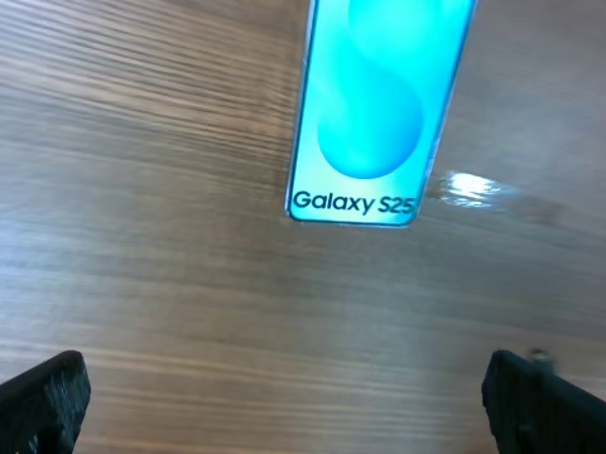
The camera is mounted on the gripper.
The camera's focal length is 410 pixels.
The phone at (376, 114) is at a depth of 191 millimeters.
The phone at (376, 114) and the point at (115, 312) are 172 millimeters apart.
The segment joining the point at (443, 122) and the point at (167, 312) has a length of 179 millimeters.
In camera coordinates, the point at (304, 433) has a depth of 298 millimeters.
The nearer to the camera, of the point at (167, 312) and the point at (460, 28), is the point at (460, 28).
